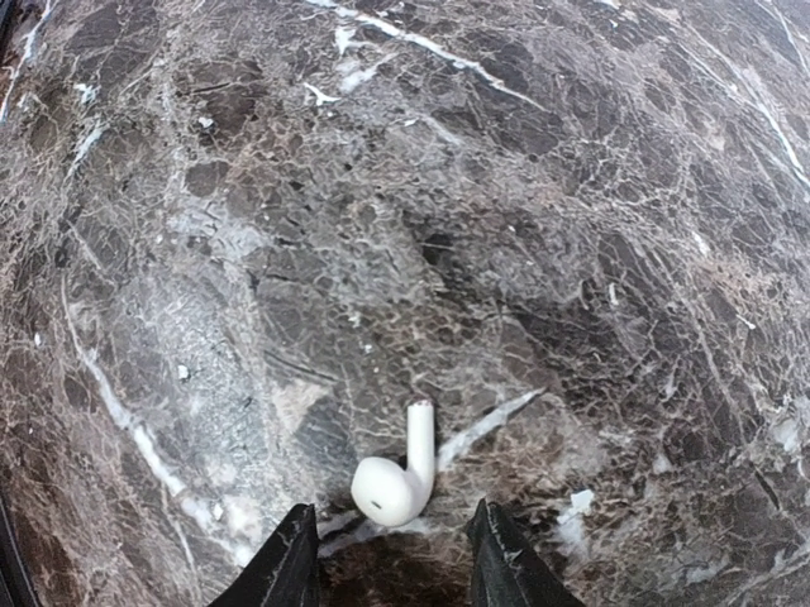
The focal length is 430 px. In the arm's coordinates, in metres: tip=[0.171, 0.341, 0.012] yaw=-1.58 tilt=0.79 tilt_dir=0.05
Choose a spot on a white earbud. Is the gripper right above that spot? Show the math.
White earbud: pixel (389, 493)
Where the gripper would land: (394, 524)
Offset right in the image ≈ 0.000 m
Offset up in the image ≈ 0.008 m
Image right, in the arm's axes = (cos(yaw), sin(yaw)) = (cos(-1.58), sin(-1.58)) = (-0.009, -1.000)
Image up, in the arm's axes = (-sin(yaw), cos(yaw)) = (1.000, -0.009)
Move = offset right × image right + offset up × image up = 0.000 × (-0.009, -1.000) + 0.008 × (1.000, -0.009) = (0.008, 0.000) m
Target = tip + move = (0.171, 0.341) + (0.008, 0.000) = (0.179, 0.341) m
Length of the move = √(0.008² + 0.000²) = 0.008 m
Lined up (within 0.02 m)? 0.008 < 0.02, so yes
